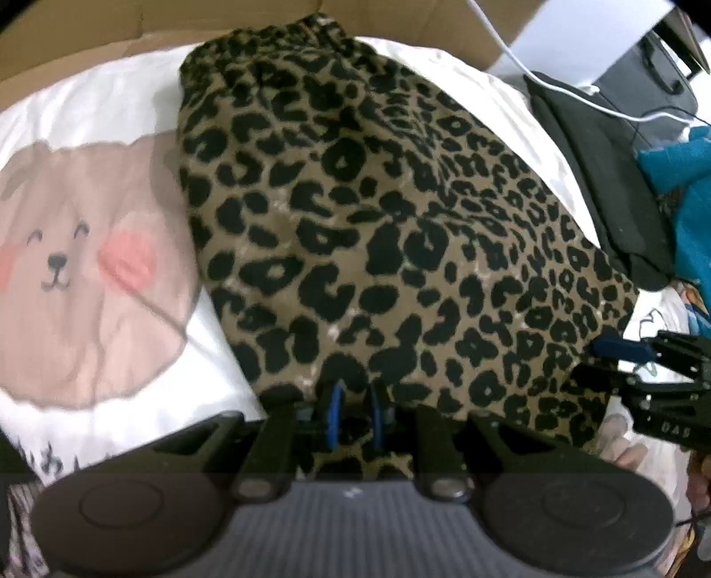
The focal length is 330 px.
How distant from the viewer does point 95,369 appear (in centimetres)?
12.7

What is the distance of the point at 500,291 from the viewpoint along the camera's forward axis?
7.38 inches

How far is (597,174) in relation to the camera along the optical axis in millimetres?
277

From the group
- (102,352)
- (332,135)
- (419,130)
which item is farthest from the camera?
(419,130)

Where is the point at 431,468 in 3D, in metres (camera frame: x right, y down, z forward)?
(0.018, 0.037, 0.067)

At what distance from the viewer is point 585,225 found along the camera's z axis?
0.262 meters

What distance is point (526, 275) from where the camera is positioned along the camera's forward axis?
197 millimetres

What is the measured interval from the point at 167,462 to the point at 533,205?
274mm

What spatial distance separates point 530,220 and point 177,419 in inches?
10.50

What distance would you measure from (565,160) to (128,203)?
40.2 centimetres

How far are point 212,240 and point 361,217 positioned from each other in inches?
2.99

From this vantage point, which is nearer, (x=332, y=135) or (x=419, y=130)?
(x=332, y=135)

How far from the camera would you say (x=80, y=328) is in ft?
0.419

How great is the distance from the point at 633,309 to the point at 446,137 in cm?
22.9

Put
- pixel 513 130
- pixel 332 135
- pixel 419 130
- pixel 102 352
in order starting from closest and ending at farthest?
pixel 102 352
pixel 332 135
pixel 419 130
pixel 513 130

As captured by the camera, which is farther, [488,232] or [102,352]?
[488,232]

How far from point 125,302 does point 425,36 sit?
42.8 cm

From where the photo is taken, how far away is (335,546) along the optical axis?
45 millimetres

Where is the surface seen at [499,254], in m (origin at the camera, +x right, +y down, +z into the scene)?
(0.090, -0.033, 0.186)

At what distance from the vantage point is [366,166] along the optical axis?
177mm

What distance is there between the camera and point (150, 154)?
16.4 centimetres

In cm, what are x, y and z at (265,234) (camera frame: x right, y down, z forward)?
(-4.3, -3.5, 14.7)

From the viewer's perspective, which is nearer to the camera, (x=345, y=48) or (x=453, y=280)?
(x=453, y=280)
